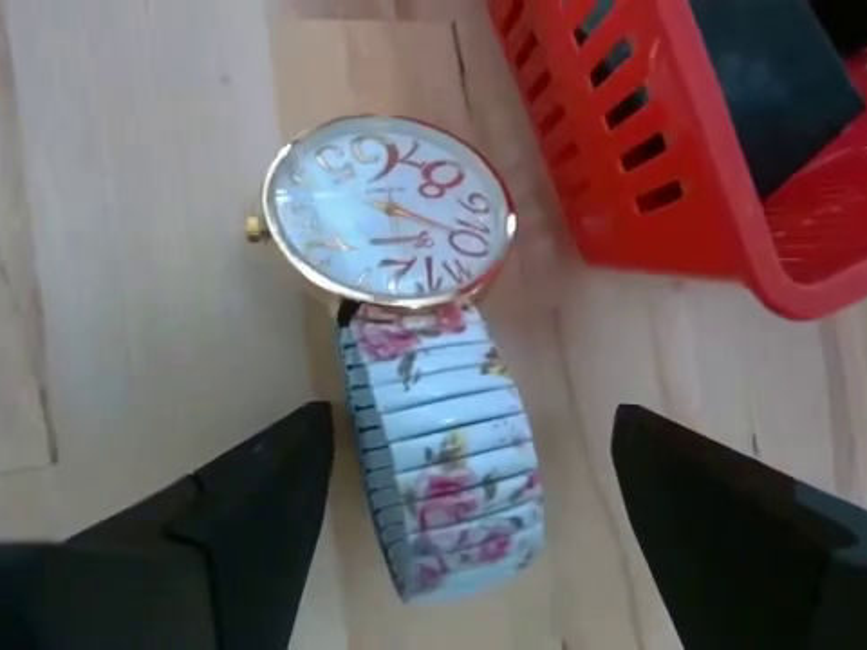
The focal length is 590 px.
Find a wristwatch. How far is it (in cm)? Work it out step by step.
Pixel: (416, 343)
Edges: (338, 118), (524, 566)
Span in pixels = √((524 - 338)² + (566 - 118)²) = 485 px
Real span ≈ 7.7 cm
Distance = focal length · real span / span in pixels = 590 · 7.7 / 485 = 9.4 cm
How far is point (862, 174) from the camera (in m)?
0.129
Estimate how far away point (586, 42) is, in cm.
9.0
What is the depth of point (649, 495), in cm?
9.2
